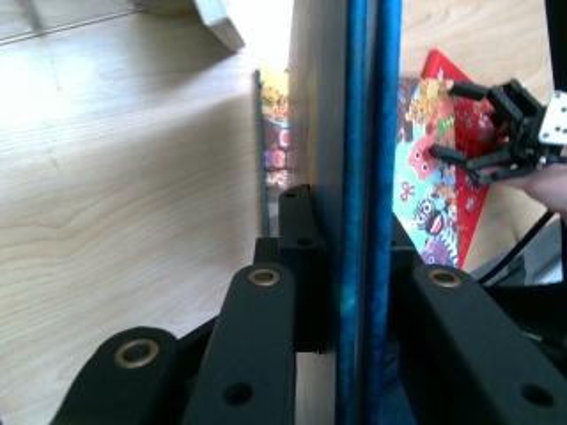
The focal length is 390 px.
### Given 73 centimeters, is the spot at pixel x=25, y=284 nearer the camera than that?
yes

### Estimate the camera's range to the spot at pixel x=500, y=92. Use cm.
43.8 centimeters

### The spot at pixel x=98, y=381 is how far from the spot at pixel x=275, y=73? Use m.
0.363 meters

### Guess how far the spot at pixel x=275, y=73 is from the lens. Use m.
0.379 meters

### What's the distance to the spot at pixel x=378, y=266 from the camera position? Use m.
0.069 meters

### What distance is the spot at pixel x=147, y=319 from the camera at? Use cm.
35.3 centimeters

